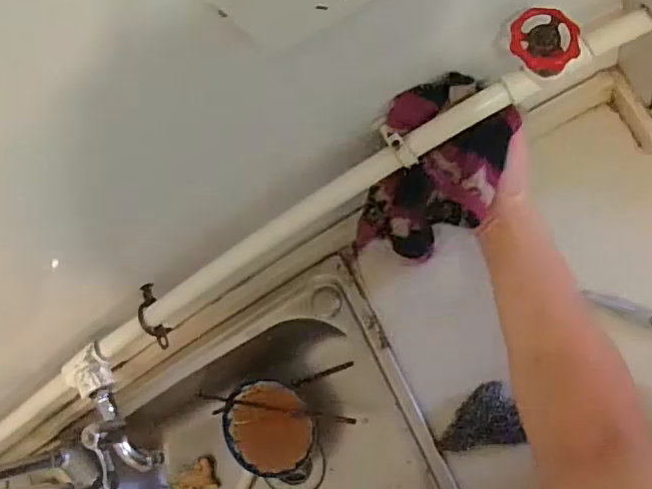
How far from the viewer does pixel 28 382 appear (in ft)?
2.20

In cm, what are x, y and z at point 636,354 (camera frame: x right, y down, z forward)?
(33.0, 10.6, 58.7)

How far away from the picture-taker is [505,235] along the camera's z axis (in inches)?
19.52

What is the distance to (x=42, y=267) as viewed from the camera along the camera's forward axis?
59.0cm

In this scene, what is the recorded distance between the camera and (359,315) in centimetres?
70.5

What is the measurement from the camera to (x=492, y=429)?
2.012ft

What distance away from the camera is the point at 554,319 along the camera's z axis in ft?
1.45

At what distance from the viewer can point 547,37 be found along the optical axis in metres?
0.41

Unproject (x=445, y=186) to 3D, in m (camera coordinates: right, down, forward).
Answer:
(0.099, -0.050, 0.512)

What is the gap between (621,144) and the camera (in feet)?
2.03

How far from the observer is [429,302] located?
68.2 cm

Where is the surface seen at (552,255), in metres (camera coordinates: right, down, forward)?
(0.180, 0.004, 0.469)
